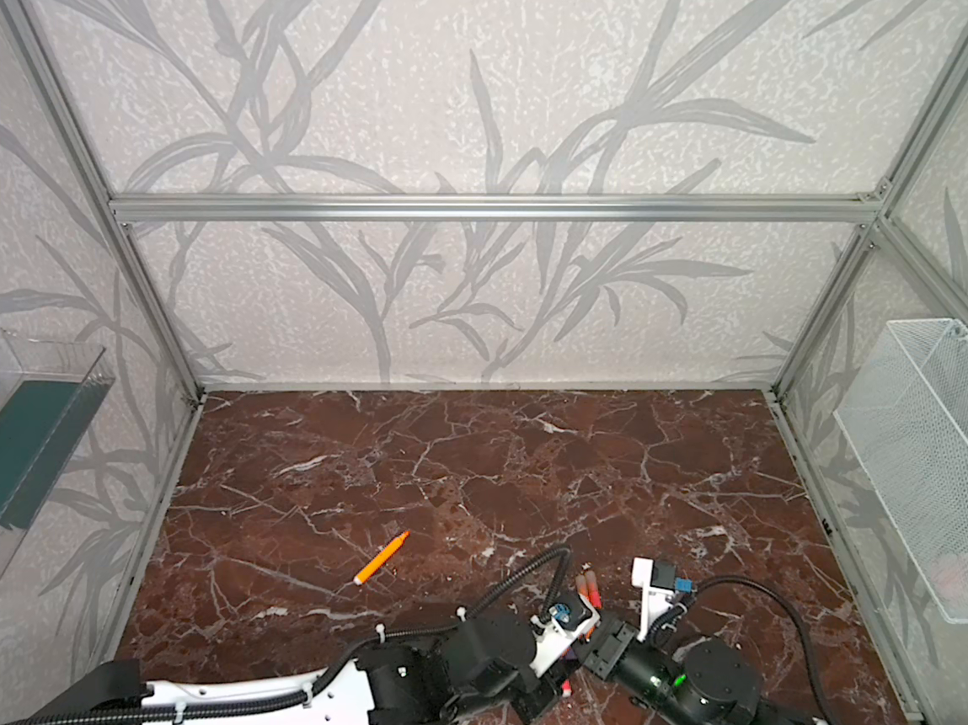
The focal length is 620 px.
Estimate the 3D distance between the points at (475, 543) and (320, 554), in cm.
25.3
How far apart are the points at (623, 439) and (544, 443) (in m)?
0.149
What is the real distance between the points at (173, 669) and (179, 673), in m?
0.012
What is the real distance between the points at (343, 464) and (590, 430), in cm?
46.6
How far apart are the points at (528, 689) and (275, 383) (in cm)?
86.0
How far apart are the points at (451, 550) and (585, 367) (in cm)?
48.7
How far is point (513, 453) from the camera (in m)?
1.137
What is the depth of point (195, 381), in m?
1.250
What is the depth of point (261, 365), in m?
1.238
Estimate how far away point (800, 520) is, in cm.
105.0
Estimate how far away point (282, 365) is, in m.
1.244
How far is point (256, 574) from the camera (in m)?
0.983
